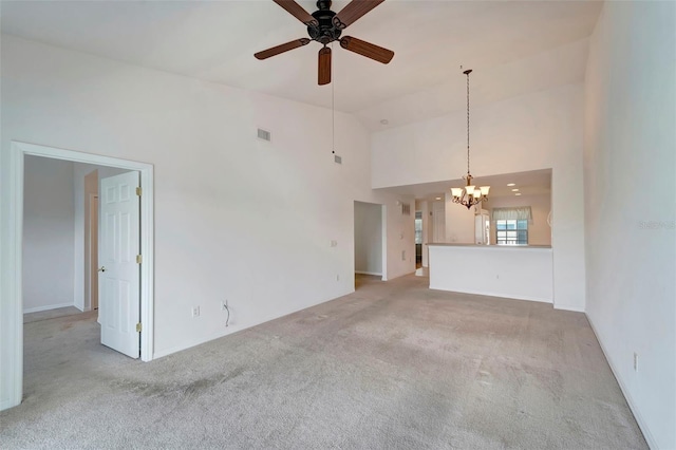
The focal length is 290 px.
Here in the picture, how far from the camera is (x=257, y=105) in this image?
4219 millimetres

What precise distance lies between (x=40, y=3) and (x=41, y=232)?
4473mm

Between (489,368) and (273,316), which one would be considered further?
(273,316)

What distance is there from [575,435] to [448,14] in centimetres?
373

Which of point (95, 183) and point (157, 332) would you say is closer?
point (157, 332)

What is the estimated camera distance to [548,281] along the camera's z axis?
529 cm

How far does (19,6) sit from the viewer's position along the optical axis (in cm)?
209

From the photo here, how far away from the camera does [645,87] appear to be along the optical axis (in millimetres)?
1915

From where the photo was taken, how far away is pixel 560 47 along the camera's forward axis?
156 inches

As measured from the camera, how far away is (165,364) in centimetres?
298

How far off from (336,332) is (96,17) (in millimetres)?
3958

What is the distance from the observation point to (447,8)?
9.39ft

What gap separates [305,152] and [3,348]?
4.10m

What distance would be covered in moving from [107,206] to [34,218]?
107 inches

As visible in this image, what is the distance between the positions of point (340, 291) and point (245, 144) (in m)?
3.31

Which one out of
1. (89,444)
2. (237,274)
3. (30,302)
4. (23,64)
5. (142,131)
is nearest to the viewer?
(89,444)

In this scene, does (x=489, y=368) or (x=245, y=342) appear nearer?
(x=489, y=368)

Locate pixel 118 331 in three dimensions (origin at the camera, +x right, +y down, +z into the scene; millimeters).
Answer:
(-2523, 1222, 3316)

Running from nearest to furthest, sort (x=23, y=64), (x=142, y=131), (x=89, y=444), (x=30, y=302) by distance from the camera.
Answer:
(x=89, y=444) → (x=23, y=64) → (x=142, y=131) → (x=30, y=302)

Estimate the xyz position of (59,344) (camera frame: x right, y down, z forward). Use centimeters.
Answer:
(-336, 145, 347)

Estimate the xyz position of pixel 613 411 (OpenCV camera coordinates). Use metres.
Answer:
(2.07, 1.40, 2.17)

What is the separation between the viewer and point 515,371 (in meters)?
2.78

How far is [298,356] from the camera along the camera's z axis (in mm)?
3135
